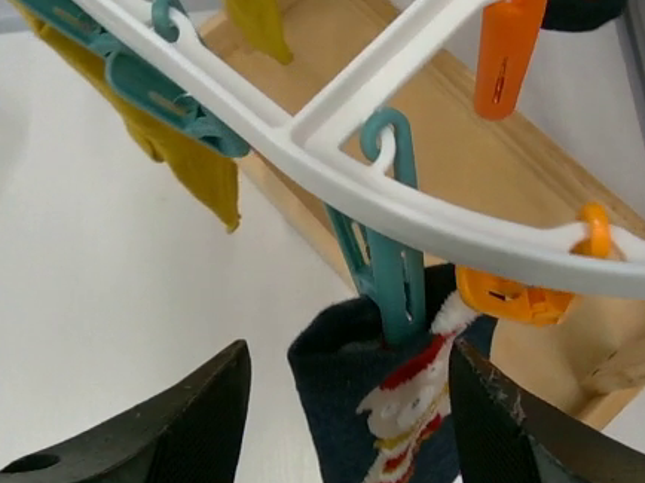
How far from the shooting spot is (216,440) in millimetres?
113

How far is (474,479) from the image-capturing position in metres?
0.113

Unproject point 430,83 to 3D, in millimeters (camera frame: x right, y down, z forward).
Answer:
(119, -173, 644)

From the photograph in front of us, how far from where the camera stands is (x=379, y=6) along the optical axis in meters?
0.645

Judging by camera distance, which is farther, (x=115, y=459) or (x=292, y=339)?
(x=292, y=339)

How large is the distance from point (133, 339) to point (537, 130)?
456 millimetres

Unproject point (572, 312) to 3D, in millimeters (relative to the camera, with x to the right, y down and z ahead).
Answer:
(243, 69, 548)

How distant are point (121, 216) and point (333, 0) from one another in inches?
13.73

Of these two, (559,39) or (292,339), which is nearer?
(292,339)

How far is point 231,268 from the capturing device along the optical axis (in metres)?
0.611

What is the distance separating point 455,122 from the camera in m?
0.628

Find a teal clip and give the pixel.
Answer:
[391, 280]

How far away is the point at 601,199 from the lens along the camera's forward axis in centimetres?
53.4

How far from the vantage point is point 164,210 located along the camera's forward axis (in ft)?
2.110

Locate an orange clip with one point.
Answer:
(510,297)

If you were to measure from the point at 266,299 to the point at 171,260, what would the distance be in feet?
0.368

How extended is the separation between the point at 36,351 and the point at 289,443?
0.279 metres

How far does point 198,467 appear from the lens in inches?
3.94

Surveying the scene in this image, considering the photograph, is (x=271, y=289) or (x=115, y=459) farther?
(x=271, y=289)
